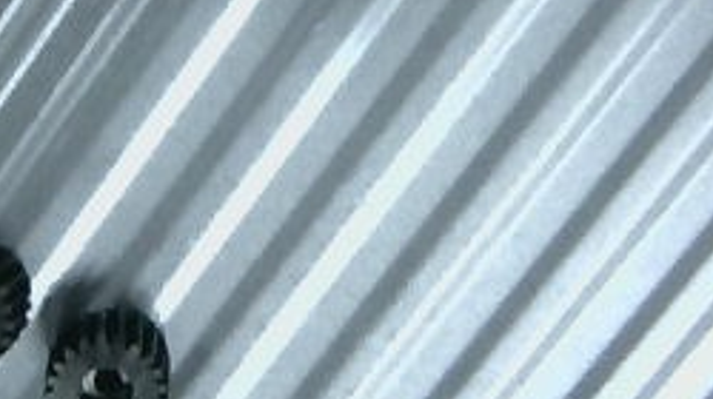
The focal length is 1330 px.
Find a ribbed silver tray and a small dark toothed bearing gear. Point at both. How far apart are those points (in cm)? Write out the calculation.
Ribbed silver tray: at (588, 155), depth ≈ 23.2 cm
Small dark toothed bearing gear: at (106, 366), depth ≈ 23.1 cm
Difference across the image ≈ 9.2 cm
Depth difference = 23.2 − 23.1 = 0.1 cm
Distance = √(difference across the image² + depth difference²) = √(9.2² + 0.1²) = 9.2 cm
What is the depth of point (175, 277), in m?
0.238
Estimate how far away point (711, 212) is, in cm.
23.3
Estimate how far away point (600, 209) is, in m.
0.233
